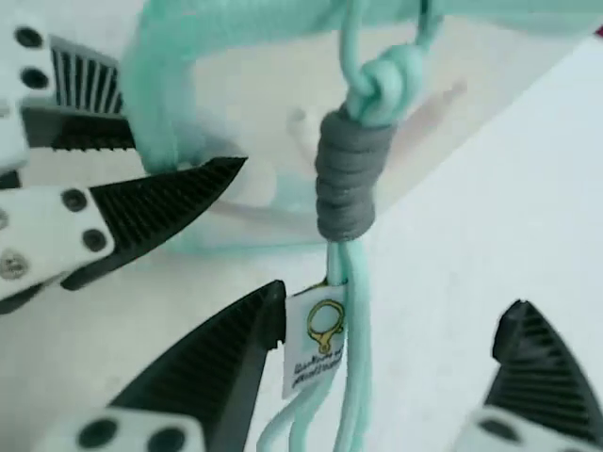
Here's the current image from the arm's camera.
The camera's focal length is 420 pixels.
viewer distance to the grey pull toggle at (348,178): 105 mm
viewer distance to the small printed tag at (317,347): 129 mm
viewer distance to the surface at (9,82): 110 mm
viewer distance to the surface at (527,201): 345 mm
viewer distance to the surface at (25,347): 235 mm
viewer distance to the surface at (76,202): 116 mm
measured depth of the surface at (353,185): 106 mm
